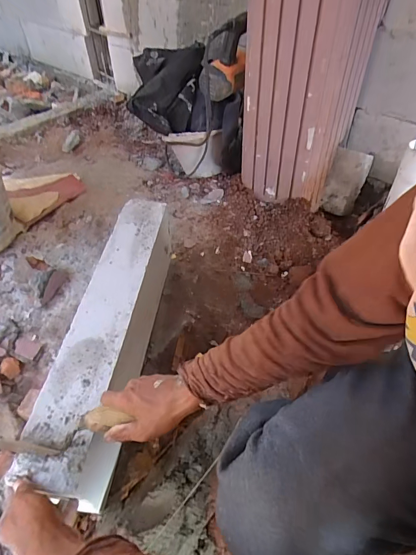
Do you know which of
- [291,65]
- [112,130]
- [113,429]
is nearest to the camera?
[113,429]

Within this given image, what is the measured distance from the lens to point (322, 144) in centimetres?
94.8

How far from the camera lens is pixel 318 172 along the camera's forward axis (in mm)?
1024

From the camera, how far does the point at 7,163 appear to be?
1417mm

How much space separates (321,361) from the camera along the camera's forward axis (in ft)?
1.28

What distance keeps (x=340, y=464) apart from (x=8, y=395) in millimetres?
679

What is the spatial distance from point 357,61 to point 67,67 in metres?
1.82

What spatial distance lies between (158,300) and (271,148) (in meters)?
0.53

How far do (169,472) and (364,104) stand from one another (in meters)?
1.09

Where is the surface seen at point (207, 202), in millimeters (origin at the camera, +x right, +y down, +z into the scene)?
(-2, -237, 1132)

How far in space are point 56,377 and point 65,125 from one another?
1385mm

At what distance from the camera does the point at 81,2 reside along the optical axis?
5.244ft

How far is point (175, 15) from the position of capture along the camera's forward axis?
130.7cm

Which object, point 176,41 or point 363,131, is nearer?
point 363,131

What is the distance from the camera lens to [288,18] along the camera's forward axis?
0.75 m

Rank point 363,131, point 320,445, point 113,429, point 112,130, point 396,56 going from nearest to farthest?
1. point 320,445
2. point 113,429
3. point 396,56
4. point 363,131
5. point 112,130

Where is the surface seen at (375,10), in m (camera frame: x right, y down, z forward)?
(0.377, -0.599, 0.801)

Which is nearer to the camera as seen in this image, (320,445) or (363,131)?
(320,445)

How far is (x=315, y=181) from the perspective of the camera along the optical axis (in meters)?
1.04

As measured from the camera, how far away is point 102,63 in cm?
170.7

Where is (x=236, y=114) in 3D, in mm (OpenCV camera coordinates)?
(91, -518, 1134)

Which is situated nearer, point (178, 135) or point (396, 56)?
point (396, 56)

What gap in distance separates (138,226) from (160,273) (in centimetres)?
16.8
